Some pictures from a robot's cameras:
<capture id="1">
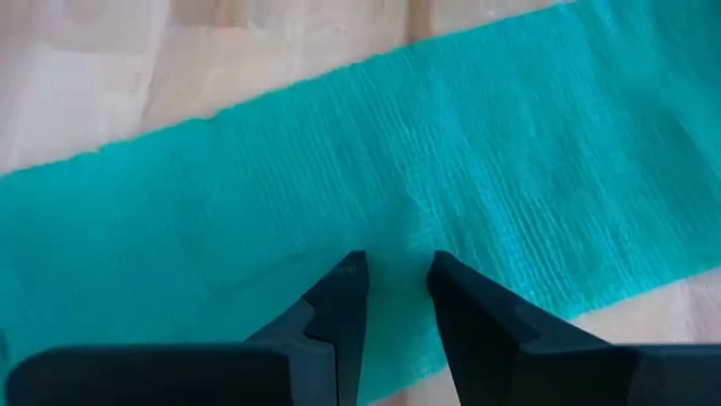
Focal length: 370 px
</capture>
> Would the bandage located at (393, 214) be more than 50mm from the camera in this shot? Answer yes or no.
yes
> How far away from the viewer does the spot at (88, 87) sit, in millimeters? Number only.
127
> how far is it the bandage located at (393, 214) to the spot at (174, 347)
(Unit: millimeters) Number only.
82
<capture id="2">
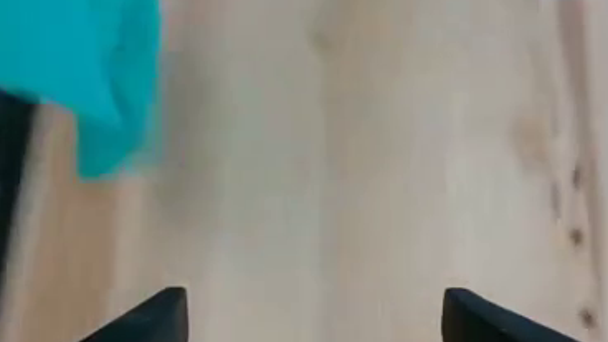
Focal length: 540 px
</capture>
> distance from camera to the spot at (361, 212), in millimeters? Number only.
200
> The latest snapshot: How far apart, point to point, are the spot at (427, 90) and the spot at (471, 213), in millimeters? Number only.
52
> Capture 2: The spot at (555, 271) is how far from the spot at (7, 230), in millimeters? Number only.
224
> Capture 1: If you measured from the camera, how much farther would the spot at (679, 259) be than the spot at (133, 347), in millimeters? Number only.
74
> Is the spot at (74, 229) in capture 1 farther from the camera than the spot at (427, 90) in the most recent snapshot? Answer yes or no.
no
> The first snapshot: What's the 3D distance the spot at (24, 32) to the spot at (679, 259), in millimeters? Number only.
236
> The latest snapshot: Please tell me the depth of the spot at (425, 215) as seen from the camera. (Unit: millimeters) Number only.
194
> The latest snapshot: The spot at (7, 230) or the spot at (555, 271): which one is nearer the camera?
spot at (555, 271)
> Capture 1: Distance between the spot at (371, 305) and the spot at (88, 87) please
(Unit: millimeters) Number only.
124
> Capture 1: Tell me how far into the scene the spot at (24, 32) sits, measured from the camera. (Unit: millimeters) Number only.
133
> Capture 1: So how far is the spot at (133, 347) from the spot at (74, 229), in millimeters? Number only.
103
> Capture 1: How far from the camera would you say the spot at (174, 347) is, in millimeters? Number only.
36
